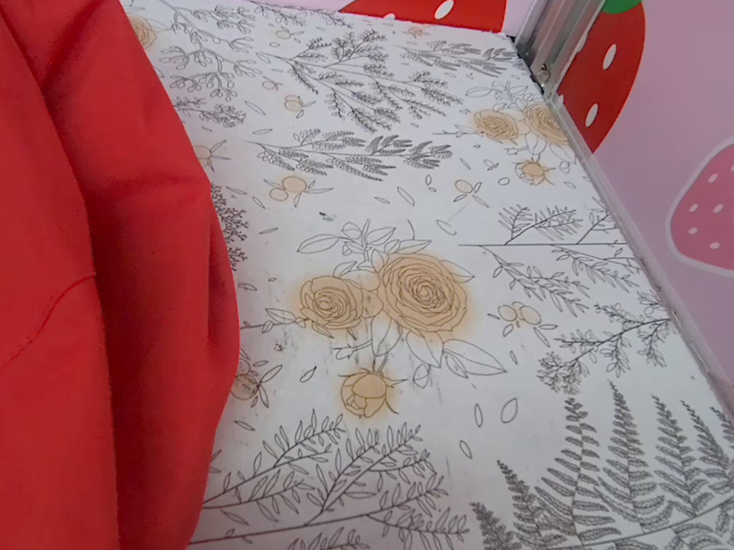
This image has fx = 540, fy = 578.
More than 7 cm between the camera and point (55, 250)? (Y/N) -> Y
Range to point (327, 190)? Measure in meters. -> 0.268 m or so.
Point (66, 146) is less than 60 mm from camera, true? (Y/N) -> N
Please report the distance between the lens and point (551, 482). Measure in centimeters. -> Close to 19.7 cm.
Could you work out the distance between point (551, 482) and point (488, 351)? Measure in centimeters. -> It's about 5.3 cm.
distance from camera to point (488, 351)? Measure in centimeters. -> Roughly 22.8 cm from the viewpoint.
